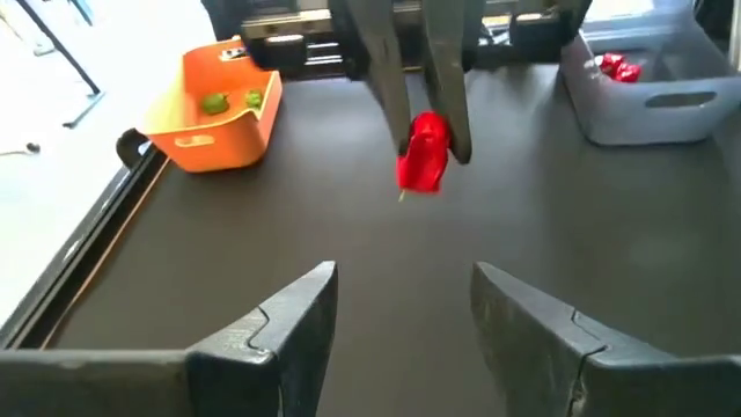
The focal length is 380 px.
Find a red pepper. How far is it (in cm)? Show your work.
Pixel: (420, 166)
Edges: (417, 191), (430, 111)
Size in pixels = √((430 − 417)² + (191 − 111)²) = 81 px
Actual size ≈ 3.3 cm
Distance from the camera = focal length × actual size / size in pixels = 380 × 3.3 / 81 = 15.5 cm
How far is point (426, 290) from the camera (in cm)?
33.1
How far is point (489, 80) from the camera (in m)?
0.512
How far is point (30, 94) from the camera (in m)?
2.789
